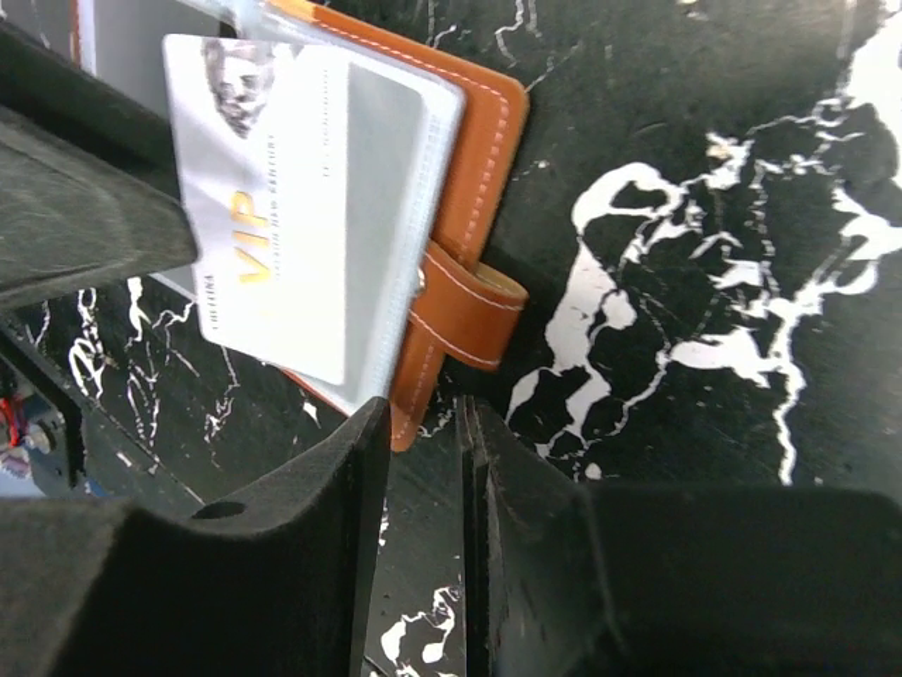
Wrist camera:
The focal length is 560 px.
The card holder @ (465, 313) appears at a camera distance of 13 centimeters.
